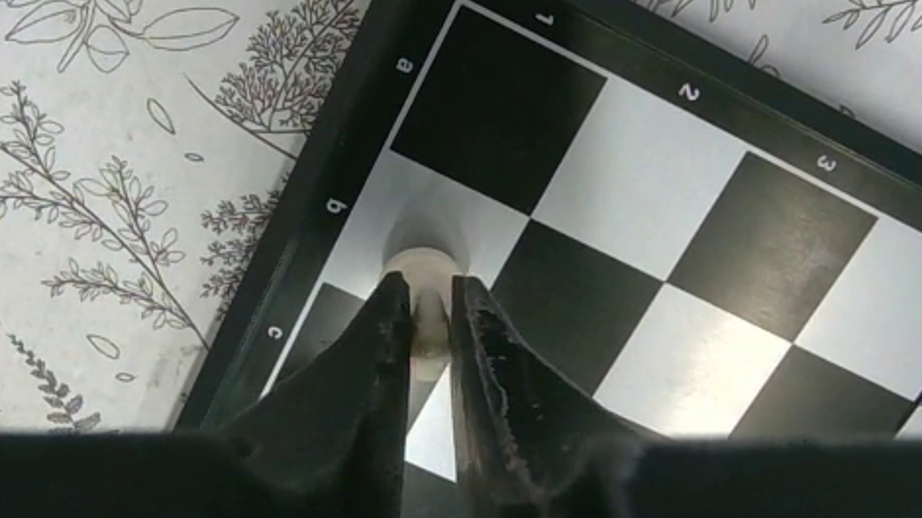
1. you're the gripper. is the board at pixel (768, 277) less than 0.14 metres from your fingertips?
Yes.
